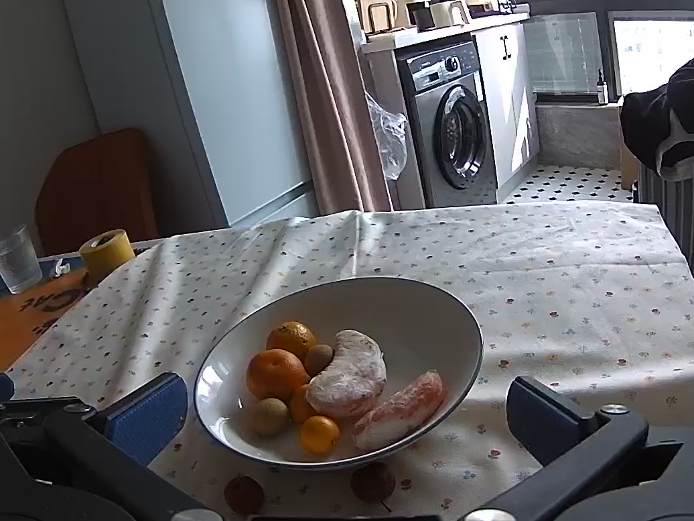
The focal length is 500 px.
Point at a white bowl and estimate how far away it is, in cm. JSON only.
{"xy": [421, 328], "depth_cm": 38.3}
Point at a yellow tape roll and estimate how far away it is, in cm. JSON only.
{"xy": [104, 253], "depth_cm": 68.1}
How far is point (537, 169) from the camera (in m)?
2.73
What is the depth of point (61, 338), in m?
0.53
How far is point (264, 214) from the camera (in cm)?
133.3
